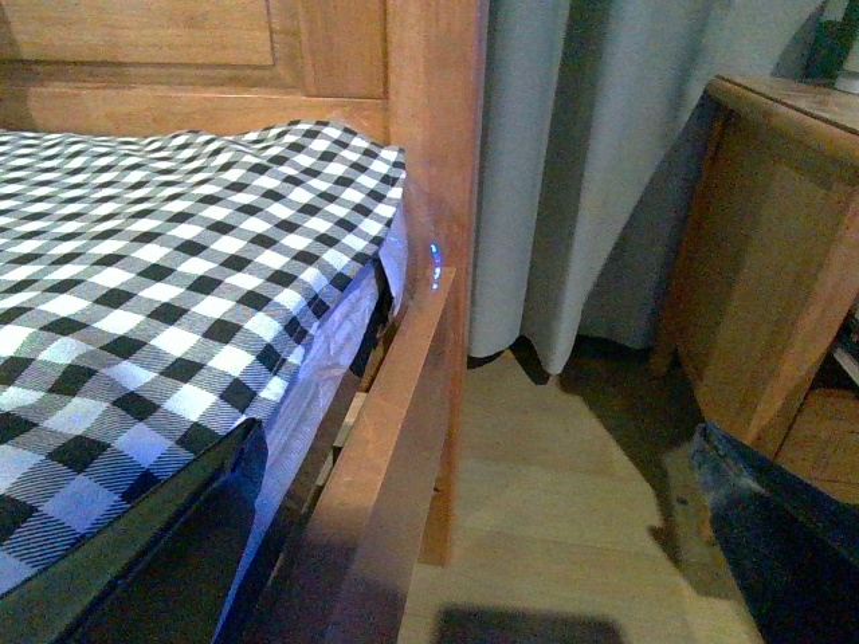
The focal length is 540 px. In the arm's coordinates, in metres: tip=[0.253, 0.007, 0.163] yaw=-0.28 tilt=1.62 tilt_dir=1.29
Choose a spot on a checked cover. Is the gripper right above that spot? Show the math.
Checked cover: pixel (163, 269)
Spot straight below the gripper: (468, 534)
Offset right in the image ≈ -0.115 m
Offset up in the image ≈ 0.121 m
Image right, in the arm's axes = (cos(yaw), sin(yaw)) = (cos(-0.28), sin(-0.28)) = (0.961, -0.276)
Image up, in the arm's axes = (-sin(yaw), cos(yaw)) = (0.276, 0.961)
Move = offset right × image right + offset up × image up = -0.115 × (0.961, -0.276) + 0.121 × (0.276, 0.961) = (-0.077, 0.148) m
Goal = tip + move = (0.253, 0.007) + (-0.077, 0.148) = (0.176, 0.155) m
Length of the move = √((-0.077)² + 0.148²) = 0.167 m
Lined up (within 0.02 m)? 0.167 ≥ 0.02, so no
